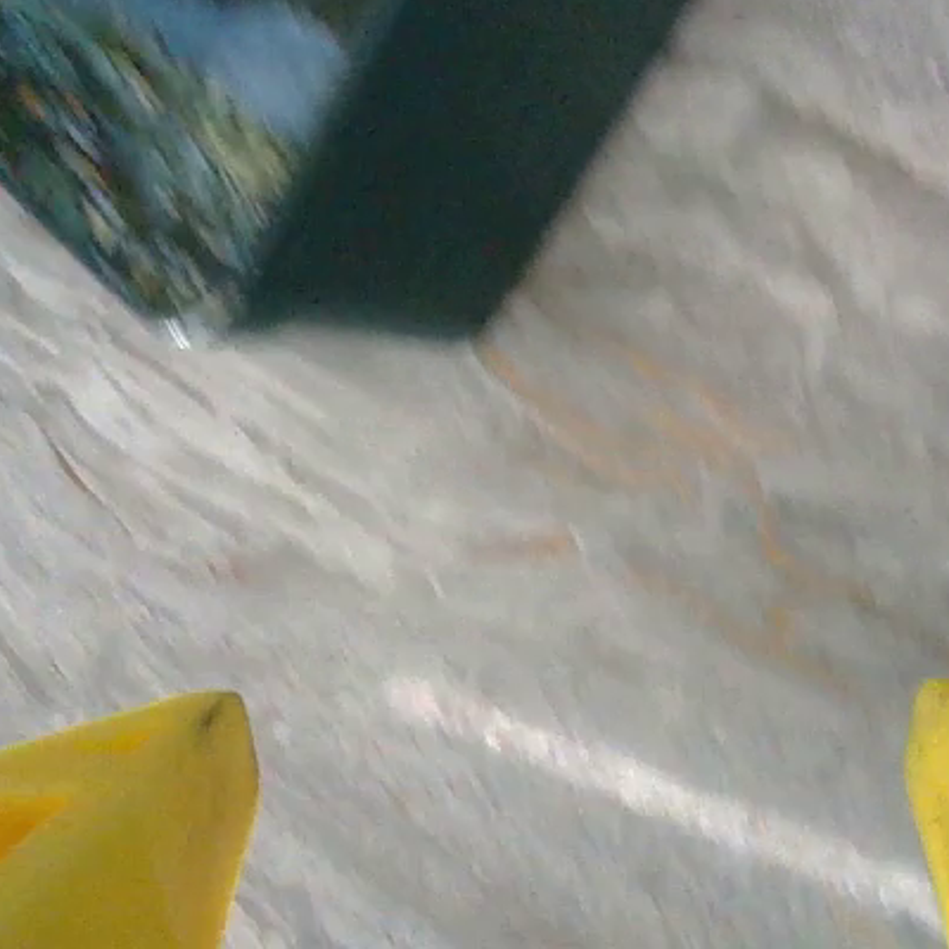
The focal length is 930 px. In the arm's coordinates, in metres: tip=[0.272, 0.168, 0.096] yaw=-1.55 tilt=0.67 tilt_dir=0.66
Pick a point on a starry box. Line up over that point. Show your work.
Starry box: at (300, 65)
Where the gripper would land: (773, 604)
Gap right in the image ≈ -0.040 m
Gap up in the image ≈ 0.079 m
Image right, in the arm's axes = (cos(yaw), sin(yaw)) = (cos(-1.55), sin(-1.55)) = (0.021, -1.000)
Image up, in the arm's axes = (-sin(yaw), cos(yaw)) = (1.000, 0.021)
Move = gap right × image right + gap up × image up = -0.040 × (0.021, -1.000) + 0.079 × (1.000, 0.021) = (0.078, 0.042) m
New position = tip + move = (0.272, 0.168) + (0.078, 0.042) = (0.350, 0.210) m
Length of the move = √(0.078² + 0.042²) = 0.089 m
Lined up before moving (within 0.02 m)? 0.089 ≥ 0.02, so no
